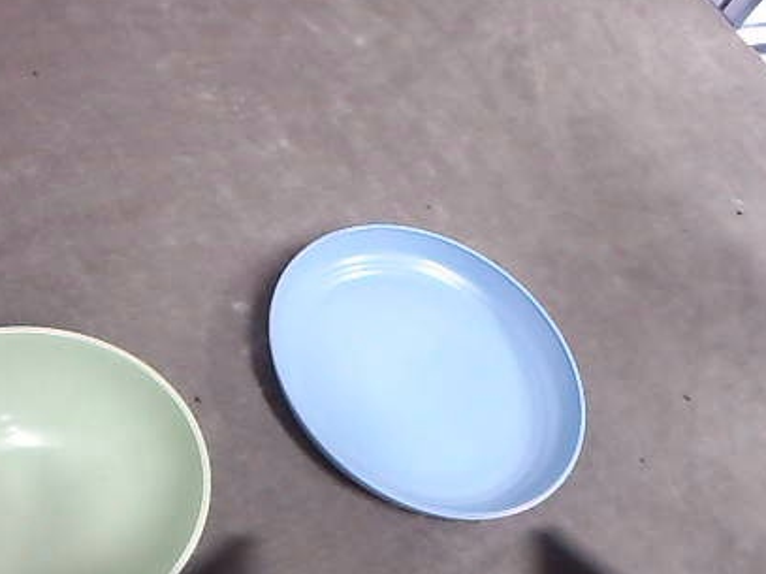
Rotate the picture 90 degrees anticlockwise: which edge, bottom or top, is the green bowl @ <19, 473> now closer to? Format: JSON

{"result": "bottom"}

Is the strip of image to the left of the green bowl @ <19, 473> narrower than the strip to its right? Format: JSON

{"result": "yes"}

